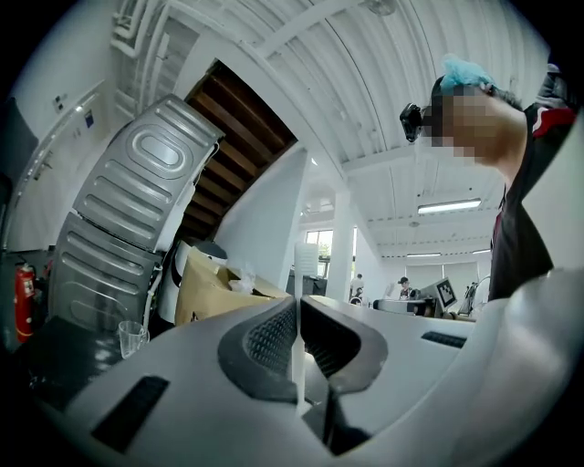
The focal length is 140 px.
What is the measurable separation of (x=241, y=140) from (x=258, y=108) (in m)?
0.408

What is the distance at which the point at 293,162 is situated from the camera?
162.2 cm

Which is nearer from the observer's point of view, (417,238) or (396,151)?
(396,151)

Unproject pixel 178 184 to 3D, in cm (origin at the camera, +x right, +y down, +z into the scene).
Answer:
(-60.2, -24.3, 57.6)

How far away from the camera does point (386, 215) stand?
2.784 metres

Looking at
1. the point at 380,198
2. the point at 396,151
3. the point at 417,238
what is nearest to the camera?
the point at 396,151

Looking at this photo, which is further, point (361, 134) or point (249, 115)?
point (361, 134)

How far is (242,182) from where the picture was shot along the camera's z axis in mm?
1794

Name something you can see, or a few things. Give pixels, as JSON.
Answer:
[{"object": "thin white toothbrush", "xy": [303, 260]}]

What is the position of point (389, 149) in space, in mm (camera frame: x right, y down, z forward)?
(1232, -1066, 1421)

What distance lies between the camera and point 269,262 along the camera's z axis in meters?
1.165

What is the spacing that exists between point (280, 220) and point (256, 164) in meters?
0.960

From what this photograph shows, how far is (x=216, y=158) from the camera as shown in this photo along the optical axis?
147.1 centimetres

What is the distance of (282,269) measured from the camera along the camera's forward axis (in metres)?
1.058

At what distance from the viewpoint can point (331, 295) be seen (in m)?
1.577

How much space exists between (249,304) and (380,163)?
200.9 centimetres

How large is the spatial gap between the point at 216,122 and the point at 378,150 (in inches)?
77.43

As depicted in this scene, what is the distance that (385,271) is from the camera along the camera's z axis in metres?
4.638
